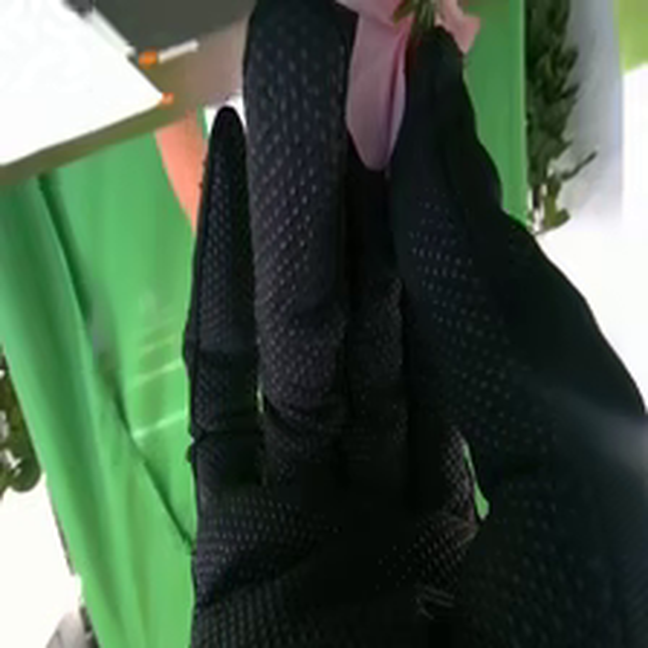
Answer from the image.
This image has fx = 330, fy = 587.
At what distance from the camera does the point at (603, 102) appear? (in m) 2.355m.
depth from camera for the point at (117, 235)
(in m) 1.081m.
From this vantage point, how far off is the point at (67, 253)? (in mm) 1098mm.
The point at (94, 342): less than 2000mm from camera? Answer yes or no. Yes.
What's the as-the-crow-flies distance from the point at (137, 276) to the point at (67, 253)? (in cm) 23.6cm.
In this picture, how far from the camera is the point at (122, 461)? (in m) 1.165m.
